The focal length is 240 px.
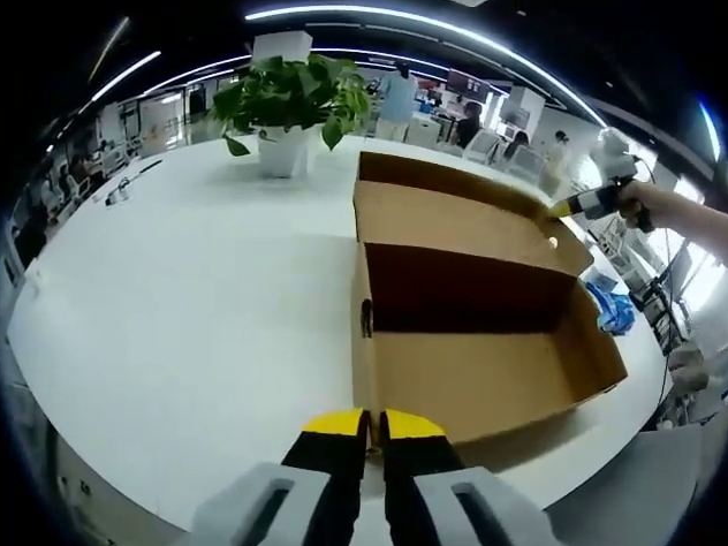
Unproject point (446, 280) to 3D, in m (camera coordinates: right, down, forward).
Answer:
(0.076, 0.006, 0.216)

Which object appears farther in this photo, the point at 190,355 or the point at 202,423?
the point at 190,355

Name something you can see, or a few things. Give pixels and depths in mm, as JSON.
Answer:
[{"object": "round white table", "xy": [169, 321], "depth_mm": 210}]

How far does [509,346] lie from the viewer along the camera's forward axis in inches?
9.13

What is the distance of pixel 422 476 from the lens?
0.051m

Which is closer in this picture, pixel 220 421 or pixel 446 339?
pixel 220 421

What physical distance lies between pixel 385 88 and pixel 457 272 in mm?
2734

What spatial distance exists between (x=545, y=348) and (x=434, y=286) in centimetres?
18.4

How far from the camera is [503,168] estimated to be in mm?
2515

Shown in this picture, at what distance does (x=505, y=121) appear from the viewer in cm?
261.8

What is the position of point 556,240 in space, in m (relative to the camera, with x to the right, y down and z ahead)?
(0.283, -0.057, 0.275)

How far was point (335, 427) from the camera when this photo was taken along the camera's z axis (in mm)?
83

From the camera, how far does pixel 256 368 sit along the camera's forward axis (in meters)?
0.196

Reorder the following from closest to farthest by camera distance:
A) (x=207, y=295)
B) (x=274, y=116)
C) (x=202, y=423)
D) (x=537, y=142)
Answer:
(x=202, y=423) < (x=207, y=295) < (x=274, y=116) < (x=537, y=142)

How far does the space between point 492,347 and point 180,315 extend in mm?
356

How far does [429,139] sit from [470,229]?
2.937 m

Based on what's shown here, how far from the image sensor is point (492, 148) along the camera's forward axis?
221.9 cm

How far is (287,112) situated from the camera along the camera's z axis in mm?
361
